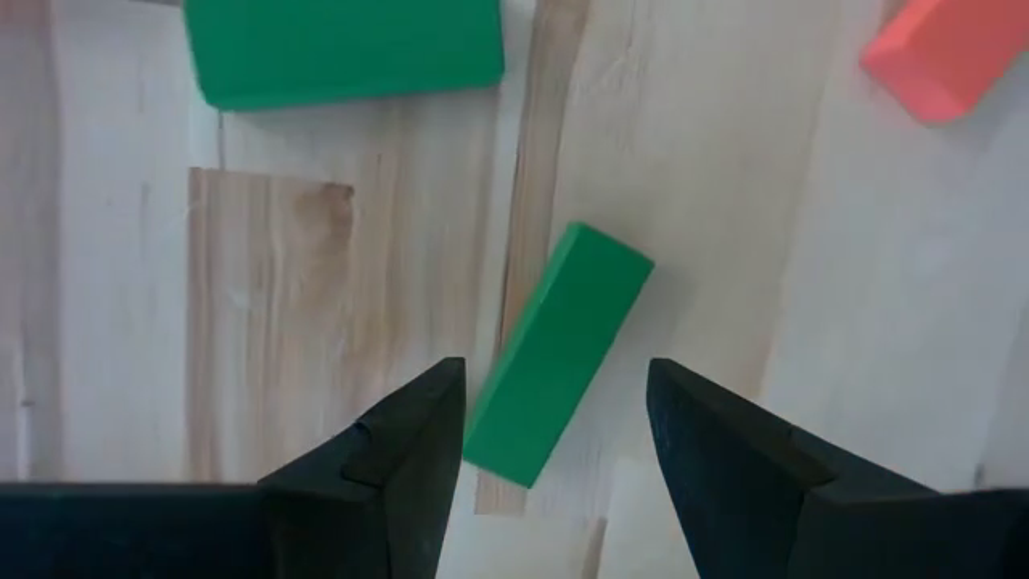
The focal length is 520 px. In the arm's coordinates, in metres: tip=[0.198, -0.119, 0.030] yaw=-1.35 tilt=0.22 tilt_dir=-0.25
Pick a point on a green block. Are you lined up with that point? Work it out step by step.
Green block: at (598, 271)
Going straight down, the gripper lands at: (541, 342)
Error right in the picture ~ 0.016 m
Error up in the picture ~ 0.020 m
Picture right, in the arm's axes = (cos(yaw), sin(yaw)) = (cos(-1.35), sin(-1.35)) = (0.219, -0.976)
Picture up, in the arm's axes = (-sin(yaw), cos(yaw)) = (0.976, 0.219)
Move = error right * picture right + error up * picture up = 0.016 * (0.219, -0.976) + 0.020 * (0.976, 0.219) = (0.023, -0.011) m
Goal = tip + move = (0.198, -0.119) + (0.023, -0.011) = (0.221, -0.130) m
Length of the move = sqrt(0.023**2 + (-0.011)**2) = 0.025 m
Lined up (within 0.02 m)? 0.025 >= 0.02, so no
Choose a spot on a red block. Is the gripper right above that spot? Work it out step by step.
Red block: at (949, 47)
Going straight down, the gripper lands at: (541, 342)
Error right in the picture ~ 0.115 m
Error up in the picture ~ 0.082 m
Picture right, in the arm's axes = (cos(yaw), sin(yaw)) = (cos(-1.35), sin(-1.35)) = (0.219, -0.976)
Picture up, in the arm's axes = (-sin(yaw), cos(yaw)) = (0.976, 0.219)
Move = error right * picture right + error up * picture up = 0.115 * (0.219, -0.976) + 0.082 * (0.976, 0.219) = (0.105, -0.094) m
Goal = tip + move = (0.198, -0.119) + (0.105, -0.094) = (0.303, -0.213) m
Length of the move = sqrt(0.105**2 + (-0.094)**2) = 0.141 m
Lined up (within 0.02 m)? 0.141 >= 0.02, so no
